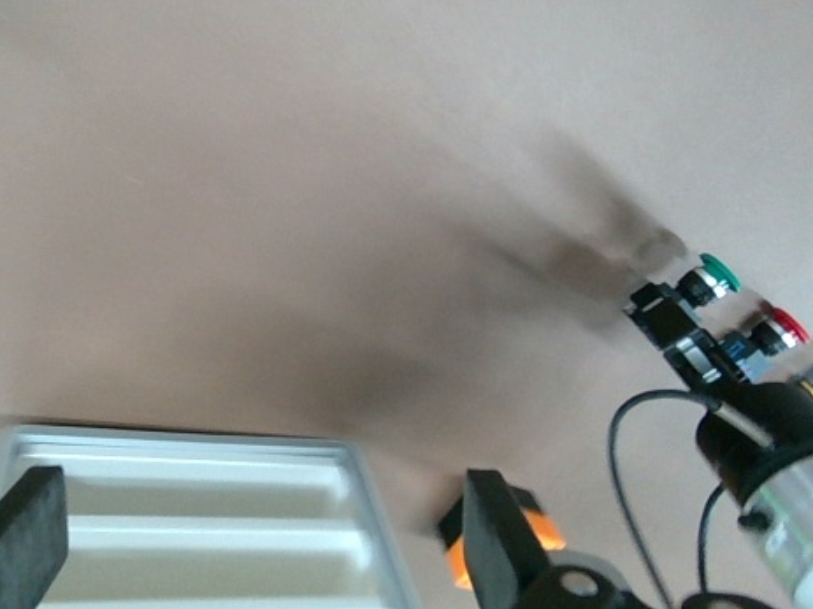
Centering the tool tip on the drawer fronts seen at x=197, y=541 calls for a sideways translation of 6.9 centimeters left.
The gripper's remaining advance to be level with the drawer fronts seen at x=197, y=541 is 30.8 centimeters.
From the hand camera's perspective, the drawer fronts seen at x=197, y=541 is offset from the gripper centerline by 17.5 centimeters down.
